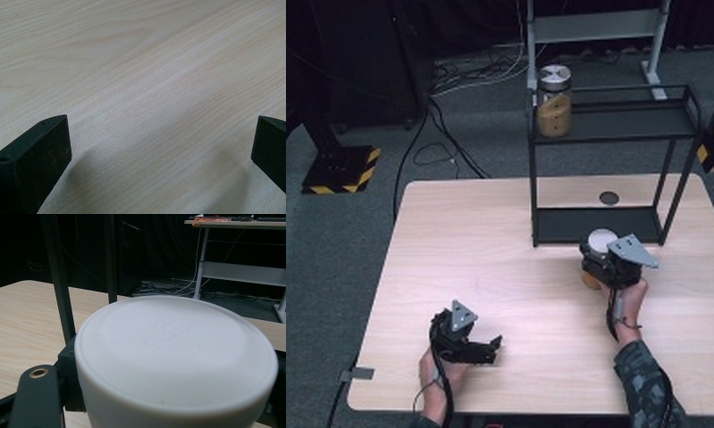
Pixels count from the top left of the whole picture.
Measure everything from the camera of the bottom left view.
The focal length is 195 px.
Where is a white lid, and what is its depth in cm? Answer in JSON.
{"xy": [175, 351], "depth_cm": 7.1}
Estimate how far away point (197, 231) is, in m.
1.93
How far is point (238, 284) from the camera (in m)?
2.06
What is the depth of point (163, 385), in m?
0.06
